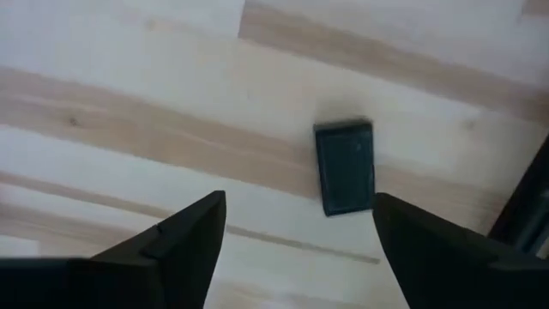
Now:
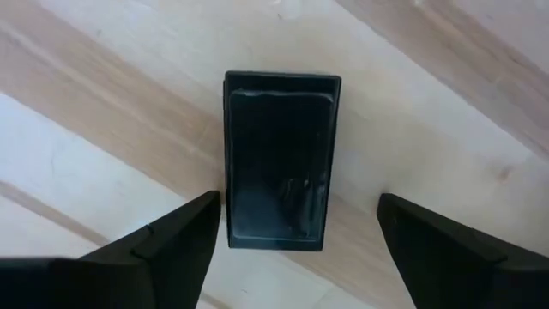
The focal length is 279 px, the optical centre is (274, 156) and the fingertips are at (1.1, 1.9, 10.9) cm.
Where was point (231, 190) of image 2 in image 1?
[326, 189]
